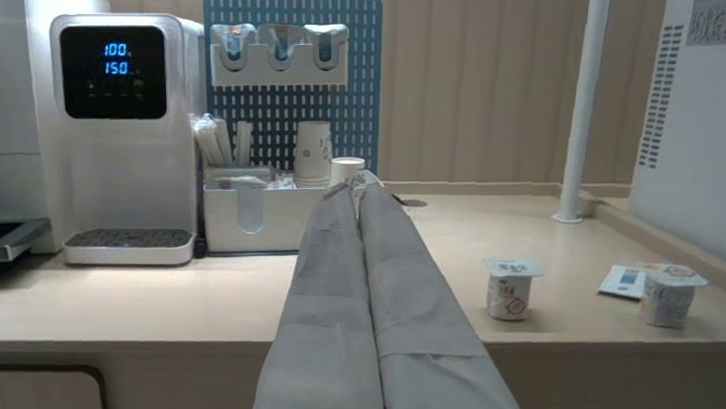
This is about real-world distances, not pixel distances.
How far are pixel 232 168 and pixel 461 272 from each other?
38.3 centimetres

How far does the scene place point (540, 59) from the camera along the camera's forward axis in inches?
50.59

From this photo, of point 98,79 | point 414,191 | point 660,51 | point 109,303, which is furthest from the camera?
point 414,191

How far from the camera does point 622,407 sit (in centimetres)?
69.6

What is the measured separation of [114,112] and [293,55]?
0.273m

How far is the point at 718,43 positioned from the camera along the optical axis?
0.921 metres

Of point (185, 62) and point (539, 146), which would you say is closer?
point (185, 62)

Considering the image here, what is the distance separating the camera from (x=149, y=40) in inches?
30.43

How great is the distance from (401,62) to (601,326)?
73.5 cm

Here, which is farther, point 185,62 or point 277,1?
point 277,1

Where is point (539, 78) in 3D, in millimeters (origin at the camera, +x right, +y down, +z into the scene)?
(375, -269, 1297)

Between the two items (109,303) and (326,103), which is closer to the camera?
(109,303)

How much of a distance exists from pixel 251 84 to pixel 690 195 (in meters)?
0.715

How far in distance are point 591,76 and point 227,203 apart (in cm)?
69.2

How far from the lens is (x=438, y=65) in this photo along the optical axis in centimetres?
126.5

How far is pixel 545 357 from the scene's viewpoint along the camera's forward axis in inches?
26.12

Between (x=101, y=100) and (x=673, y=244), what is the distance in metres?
0.889

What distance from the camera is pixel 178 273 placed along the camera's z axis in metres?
0.799

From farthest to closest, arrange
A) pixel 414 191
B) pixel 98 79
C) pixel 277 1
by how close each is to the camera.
1. pixel 414 191
2. pixel 277 1
3. pixel 98 79

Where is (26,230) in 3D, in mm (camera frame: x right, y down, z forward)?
(-473, 36, 769)

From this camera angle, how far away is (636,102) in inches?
52.43

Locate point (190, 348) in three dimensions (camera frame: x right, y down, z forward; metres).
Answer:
(-0.191, 0.159, 0.615)

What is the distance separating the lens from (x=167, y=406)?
0.635m
